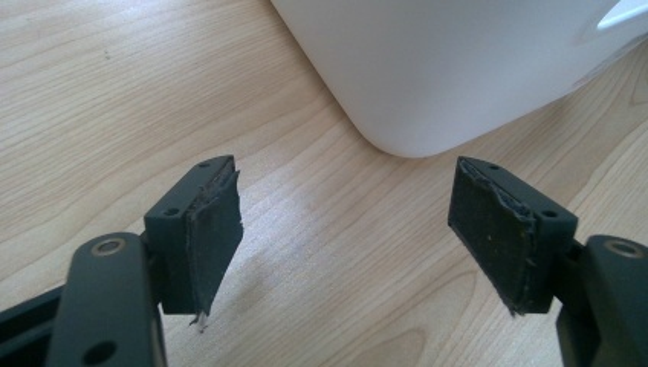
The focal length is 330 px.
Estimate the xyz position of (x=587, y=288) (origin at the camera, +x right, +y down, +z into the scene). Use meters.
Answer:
(0.050, 0.020, 0.062)

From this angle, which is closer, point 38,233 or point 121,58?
point 38,233

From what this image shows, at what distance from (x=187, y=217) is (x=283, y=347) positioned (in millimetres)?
84

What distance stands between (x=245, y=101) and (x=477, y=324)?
0.521ft

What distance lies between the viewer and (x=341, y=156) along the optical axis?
0.174 m

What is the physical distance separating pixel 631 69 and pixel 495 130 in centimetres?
14.0

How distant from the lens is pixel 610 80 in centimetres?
23.3

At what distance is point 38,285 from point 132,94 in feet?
0.319

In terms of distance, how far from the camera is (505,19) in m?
0.095

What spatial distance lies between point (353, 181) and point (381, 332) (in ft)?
0.234

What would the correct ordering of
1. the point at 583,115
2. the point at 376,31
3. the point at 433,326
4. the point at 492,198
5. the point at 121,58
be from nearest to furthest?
1. the point at 492,198
2. the point at 376,31
3. the point at 433,326
4. the point at 121,58
5. the point at 583,115

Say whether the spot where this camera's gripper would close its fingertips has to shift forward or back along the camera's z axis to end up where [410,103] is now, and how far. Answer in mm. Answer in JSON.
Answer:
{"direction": "forward", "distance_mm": 26}

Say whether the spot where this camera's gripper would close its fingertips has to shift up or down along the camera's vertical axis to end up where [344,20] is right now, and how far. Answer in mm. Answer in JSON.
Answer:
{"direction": "up", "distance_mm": 62}

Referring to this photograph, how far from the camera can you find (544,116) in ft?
0.684

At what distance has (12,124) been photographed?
15.6cm

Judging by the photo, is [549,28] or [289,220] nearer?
[549,28]

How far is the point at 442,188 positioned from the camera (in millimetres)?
175

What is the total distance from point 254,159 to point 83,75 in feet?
0.334

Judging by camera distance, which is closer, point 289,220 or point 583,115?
point 289,220

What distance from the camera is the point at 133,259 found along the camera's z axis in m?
0.066

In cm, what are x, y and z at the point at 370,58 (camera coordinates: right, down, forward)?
(1.8, -5.0, 13.2)

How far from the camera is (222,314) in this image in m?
0.135

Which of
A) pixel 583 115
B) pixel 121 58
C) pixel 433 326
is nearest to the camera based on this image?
pixel 433 326

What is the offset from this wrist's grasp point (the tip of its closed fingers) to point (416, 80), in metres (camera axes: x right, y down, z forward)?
(0.030, -0.034, 0.015)

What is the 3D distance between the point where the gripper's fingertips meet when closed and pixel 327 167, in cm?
6.3

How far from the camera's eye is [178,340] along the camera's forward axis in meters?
0.129

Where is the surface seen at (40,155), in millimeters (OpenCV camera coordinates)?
(-131, -13, 152)
